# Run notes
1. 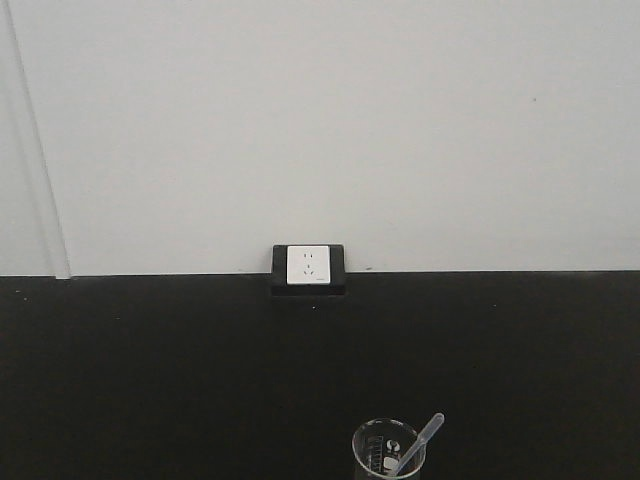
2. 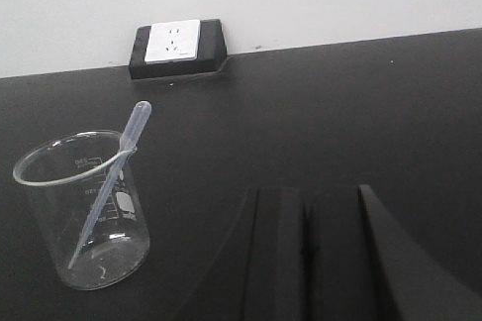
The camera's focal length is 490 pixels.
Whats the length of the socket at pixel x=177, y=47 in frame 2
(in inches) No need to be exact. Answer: around 6 in
